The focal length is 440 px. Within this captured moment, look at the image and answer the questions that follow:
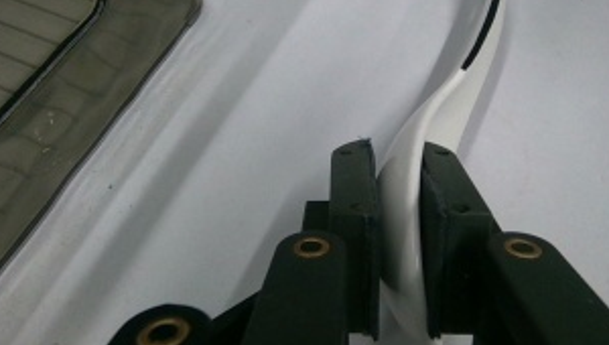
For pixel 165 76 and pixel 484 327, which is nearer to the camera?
pixel 484 327

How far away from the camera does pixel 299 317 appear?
56 millimetres

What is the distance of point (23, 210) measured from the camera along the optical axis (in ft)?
0.391

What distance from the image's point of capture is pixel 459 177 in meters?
0.083

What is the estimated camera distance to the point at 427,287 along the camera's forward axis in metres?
0.079

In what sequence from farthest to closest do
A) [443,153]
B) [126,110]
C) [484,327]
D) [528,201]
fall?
[126,110], [528,201], [443,153], [484,327]

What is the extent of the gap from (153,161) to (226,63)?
39mm

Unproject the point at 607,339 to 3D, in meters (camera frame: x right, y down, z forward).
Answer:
(0.035, 0.019, 0.048)

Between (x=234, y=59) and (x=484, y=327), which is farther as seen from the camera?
(x=234, y=59)

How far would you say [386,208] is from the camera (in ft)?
0.296

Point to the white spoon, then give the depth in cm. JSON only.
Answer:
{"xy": [463, 78], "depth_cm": 12.7}

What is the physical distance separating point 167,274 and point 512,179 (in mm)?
97

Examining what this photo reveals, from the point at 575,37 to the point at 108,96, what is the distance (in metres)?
0.150

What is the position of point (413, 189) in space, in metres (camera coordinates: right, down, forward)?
(0.023, 0.004, 0.090)

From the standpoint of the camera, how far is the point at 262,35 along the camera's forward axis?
14.9cm

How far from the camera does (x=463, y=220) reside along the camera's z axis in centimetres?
7.0

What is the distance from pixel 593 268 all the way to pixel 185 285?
10.5 cm

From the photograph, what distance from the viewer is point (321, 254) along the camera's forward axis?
0.223 feet
